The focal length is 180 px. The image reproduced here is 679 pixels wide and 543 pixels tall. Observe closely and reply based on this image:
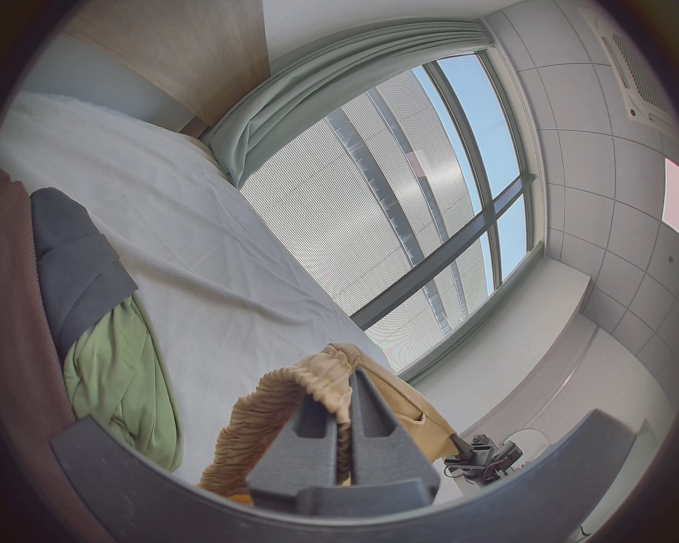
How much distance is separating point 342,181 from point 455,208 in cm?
103.1

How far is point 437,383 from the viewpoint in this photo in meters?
1.674

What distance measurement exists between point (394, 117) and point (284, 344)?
4.551ft

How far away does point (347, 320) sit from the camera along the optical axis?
1.177m

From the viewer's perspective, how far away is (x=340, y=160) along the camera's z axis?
3.229 feet

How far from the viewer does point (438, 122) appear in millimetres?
1037

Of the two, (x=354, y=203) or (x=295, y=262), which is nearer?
(x=295, y=262)

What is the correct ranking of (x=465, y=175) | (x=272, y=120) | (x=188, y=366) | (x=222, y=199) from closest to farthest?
1. (x=188, y=366)
2. (x=222, y=199)
3. (x=272, y=120)
4. (x=465, y=175)

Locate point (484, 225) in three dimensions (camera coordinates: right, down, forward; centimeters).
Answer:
(132.3, -42.3, 137.0)

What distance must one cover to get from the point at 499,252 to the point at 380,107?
1.933 m

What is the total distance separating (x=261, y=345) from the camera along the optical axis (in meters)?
0.299

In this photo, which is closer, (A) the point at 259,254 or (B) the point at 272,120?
(A) the point at 259,254

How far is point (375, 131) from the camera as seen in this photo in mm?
965

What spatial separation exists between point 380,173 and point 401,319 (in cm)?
120.2

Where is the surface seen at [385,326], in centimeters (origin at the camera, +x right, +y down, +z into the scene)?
(40.5, 47.9, 153.6)

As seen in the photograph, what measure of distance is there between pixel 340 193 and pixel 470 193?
4.028 ft

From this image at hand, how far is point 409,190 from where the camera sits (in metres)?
1.196

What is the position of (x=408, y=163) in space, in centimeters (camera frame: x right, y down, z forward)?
(48.4, -75.4, 111.2)

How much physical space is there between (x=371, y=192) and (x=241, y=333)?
1.115 metres

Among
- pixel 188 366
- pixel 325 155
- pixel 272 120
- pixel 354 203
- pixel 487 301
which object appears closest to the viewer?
pixel 188 366

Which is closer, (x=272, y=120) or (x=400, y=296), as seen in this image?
(x=272, y=120)

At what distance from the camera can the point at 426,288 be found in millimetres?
1514

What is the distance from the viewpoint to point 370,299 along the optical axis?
58.86 inches
